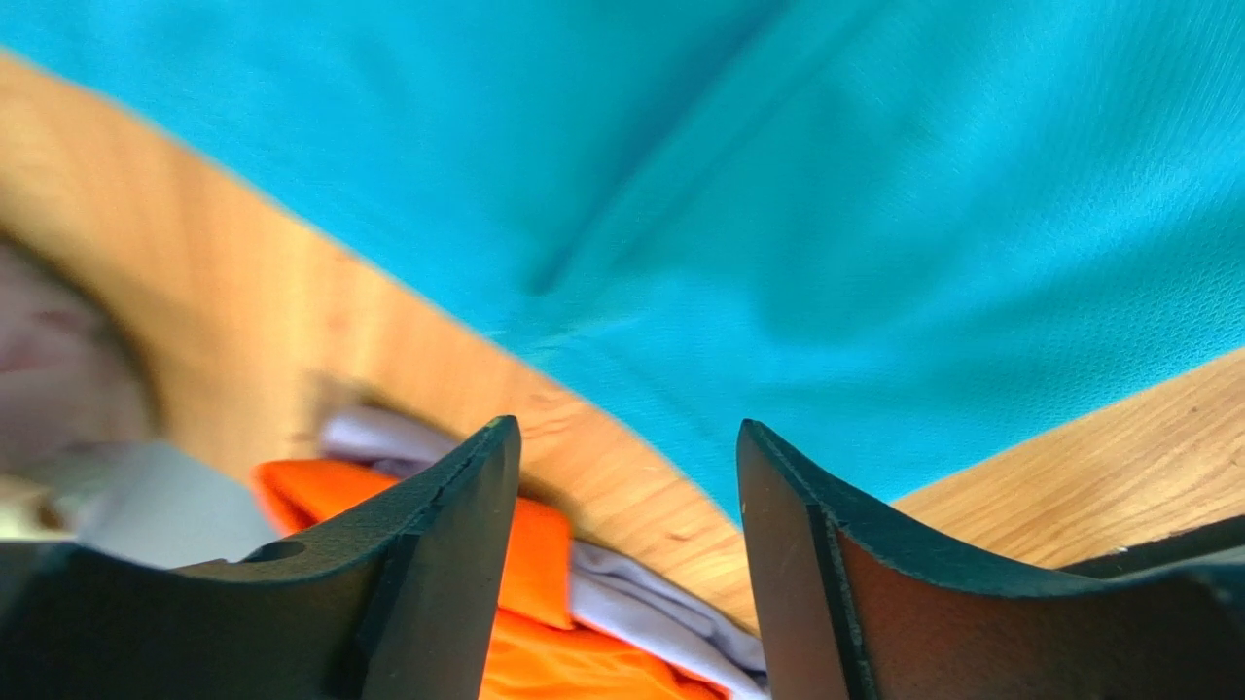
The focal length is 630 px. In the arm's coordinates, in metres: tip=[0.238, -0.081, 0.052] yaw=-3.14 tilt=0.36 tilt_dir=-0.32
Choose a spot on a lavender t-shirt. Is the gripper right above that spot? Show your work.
Lavender t-shirt: pixel (650, 612)
Where the gripper would land: (683, 318)
Gap right in the image: about -0.001 m
Gap up in the image: about -0.166 m
Image right, in the arm's axes = (cos(yaw), sin(yaw)) = (cos(-3.14), sin(-3.14)) = (-1.000, -0.002)
Image up, in the arm's axes = (-sin(yaw), cos(yaw)) = (0.002, -1.000)
Move = gap right * image right + gap up * image up = -0.001 * (-1.000, -0.002) + (-0.166) * (0.002, -1.000) = (0.001, 0.166) m
Target = tip + move = (0.238, -0.081) + (0.001, 0.166) = (0.239, 0.085) m
Length of the move = sqrt(0.001^2 + 0.166^2) = 0.166 m
Lined up (within 0.02 m)? 0.166 >= 0.02, so no
